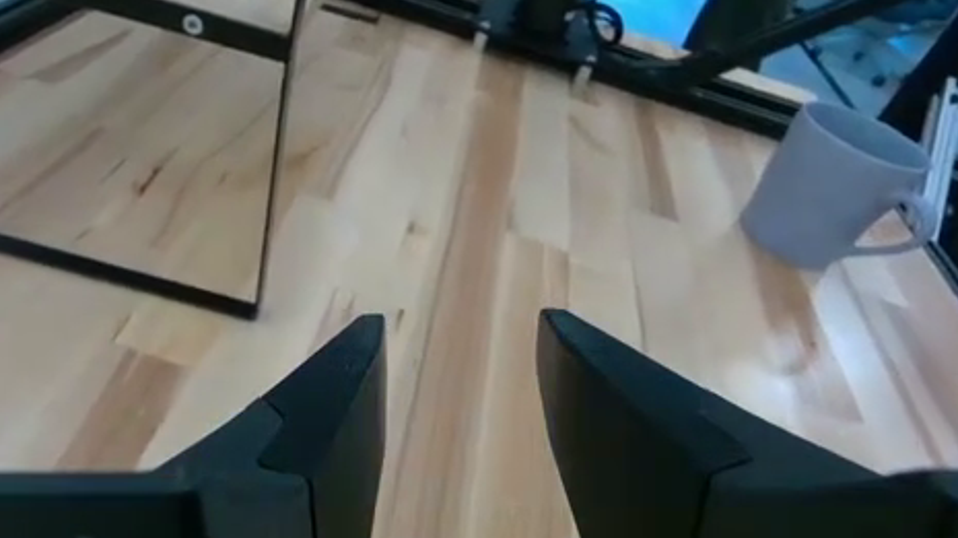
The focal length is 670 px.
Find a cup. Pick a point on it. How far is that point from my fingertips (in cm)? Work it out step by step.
Where the fingertips would meet: pixel (460, 342), depth ≈ 11.0 cm
Cup: pixel (847, 167), depth ≈ 44.2 cm
Forward = object depth - fingertip depth = 44.2 - 11.0 = 33.2 cm
Right of the fingertips ≈ 29.0 cm
Down from the fingertips ≈ -5.7 cm
Straight-line distance = sqrt(forward^2 + right^2 + down^2) = sqrt(33.2^2 + 29.0^2 + (-5.7)^2) = 44.4 cm
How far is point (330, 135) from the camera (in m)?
0.479
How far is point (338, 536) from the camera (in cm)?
6.9
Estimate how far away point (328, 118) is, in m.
0.497
